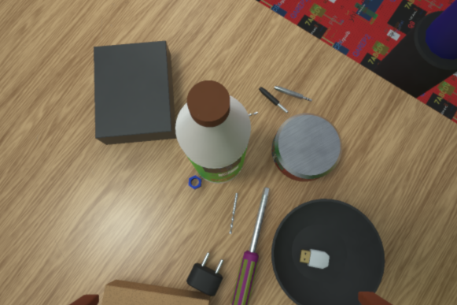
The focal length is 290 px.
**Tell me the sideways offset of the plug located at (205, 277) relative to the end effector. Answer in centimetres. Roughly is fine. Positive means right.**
-3

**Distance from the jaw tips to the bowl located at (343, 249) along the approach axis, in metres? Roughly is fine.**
0.25

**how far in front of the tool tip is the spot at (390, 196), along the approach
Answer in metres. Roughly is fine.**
0.27

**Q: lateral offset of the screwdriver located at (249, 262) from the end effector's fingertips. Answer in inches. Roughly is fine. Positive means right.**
+1

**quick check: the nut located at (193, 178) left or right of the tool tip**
left

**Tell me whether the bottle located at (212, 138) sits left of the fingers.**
Yes.

